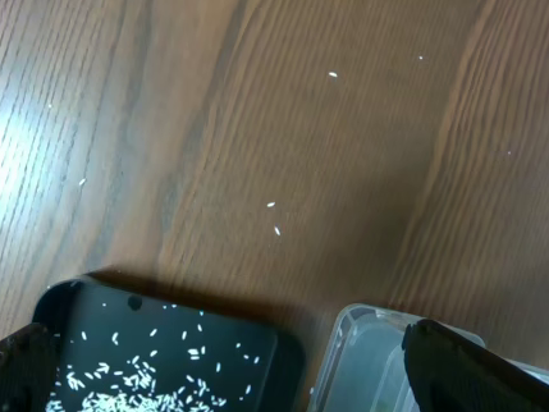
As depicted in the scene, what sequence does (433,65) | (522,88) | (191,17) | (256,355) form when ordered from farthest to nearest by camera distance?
1. (522,88)
2. (433,65)
3. (256,355)
4. (191,17)

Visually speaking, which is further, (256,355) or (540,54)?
(540,54)

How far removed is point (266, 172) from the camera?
1.073 feet

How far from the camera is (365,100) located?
1.135 ft

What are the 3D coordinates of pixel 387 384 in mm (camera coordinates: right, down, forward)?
(89, 143, 347)

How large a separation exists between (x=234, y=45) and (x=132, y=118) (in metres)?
0.10

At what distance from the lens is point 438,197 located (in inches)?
14.61

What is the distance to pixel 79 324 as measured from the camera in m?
0.29

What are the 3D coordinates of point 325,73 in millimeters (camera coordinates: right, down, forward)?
(39, -105, 335)

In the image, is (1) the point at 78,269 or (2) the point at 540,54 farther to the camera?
(2) the point at 540,54

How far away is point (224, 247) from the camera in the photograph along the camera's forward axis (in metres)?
0.32

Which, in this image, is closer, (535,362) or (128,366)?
(128,366)

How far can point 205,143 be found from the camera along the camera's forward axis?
0.31 meters

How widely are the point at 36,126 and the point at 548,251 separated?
0.45 meters

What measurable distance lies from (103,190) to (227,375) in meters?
0.17

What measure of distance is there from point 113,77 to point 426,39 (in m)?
0.26

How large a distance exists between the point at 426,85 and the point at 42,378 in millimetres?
355

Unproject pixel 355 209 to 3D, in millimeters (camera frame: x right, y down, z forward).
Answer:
(64, 2, 350)

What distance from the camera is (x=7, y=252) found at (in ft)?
0.91

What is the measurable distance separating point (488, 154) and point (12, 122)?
1.265 ft

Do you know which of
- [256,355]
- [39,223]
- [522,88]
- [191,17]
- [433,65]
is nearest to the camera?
[39,223]

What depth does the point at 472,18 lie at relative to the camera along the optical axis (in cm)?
36.9

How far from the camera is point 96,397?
299 mm
